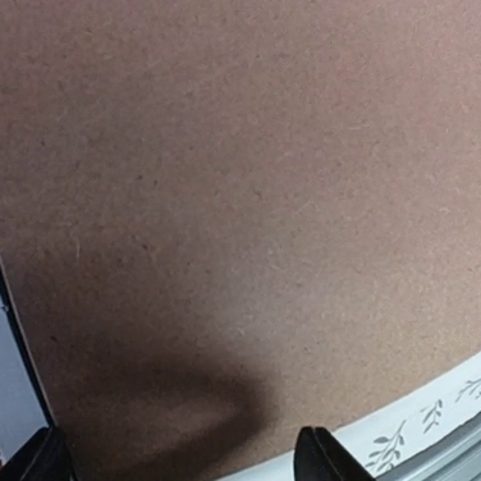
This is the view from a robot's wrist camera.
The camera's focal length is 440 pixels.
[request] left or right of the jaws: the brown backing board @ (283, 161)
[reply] right
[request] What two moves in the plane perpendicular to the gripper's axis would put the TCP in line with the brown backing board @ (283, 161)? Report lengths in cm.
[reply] 2.3 cm right, 5.9 cm up
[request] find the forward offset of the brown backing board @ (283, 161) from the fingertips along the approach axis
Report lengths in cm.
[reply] 3.3 cm
